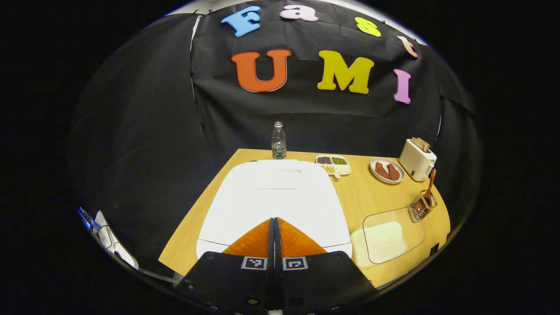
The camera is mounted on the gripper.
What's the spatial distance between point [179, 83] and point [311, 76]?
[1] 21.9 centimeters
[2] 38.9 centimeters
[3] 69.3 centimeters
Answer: 3
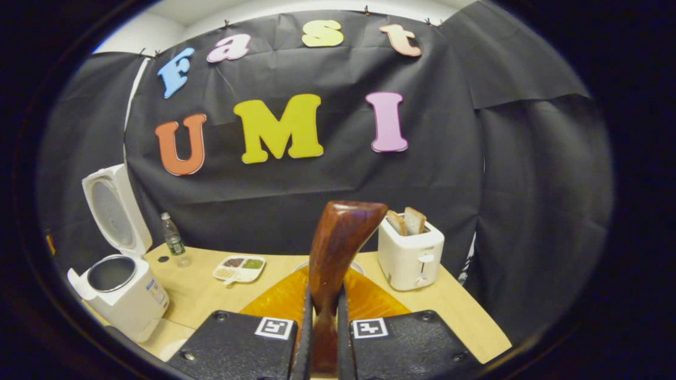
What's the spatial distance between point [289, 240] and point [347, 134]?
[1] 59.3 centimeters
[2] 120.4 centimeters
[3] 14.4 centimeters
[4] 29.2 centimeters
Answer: 1
